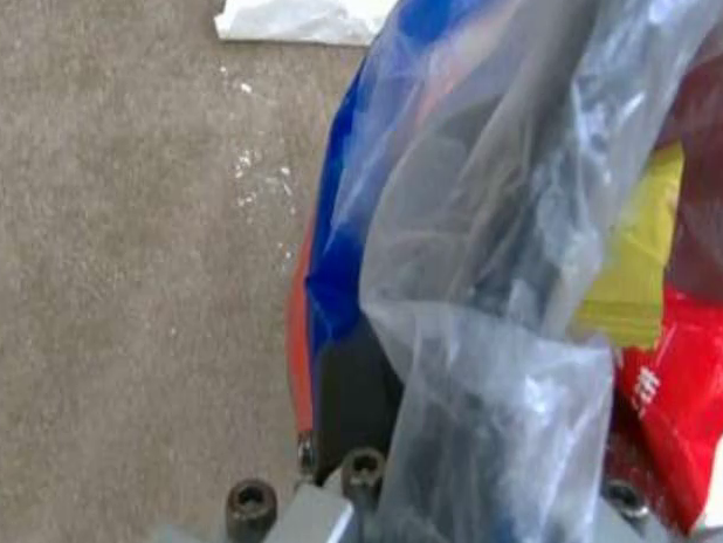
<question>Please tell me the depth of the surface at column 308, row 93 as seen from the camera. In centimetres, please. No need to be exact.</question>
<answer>45 cm.</answer>
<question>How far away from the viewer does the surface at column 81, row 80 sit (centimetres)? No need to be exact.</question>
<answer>40 cm.</answer>
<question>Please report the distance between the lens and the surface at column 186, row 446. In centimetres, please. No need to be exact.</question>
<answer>38 cm.</answer>
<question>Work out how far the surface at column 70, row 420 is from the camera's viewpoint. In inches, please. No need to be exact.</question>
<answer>14 in.</answer>
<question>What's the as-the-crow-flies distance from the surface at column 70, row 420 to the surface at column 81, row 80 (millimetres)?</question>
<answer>178 mm.</answer>
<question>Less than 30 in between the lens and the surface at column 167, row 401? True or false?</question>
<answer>True.</answer>
